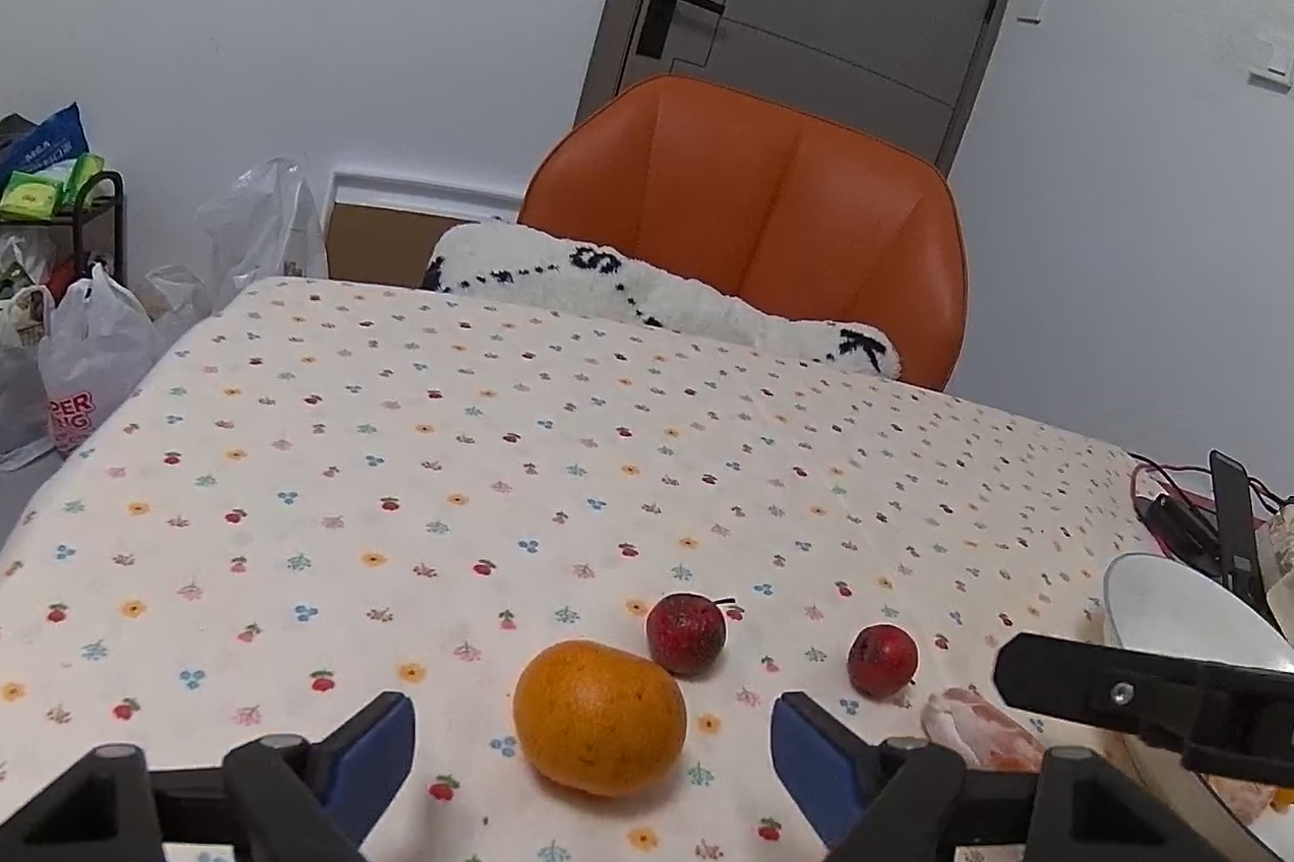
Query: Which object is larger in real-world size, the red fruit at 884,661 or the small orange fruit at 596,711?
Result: small orange fruit
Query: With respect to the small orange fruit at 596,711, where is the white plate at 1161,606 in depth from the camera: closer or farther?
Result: farther
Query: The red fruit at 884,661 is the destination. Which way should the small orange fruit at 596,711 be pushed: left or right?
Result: right
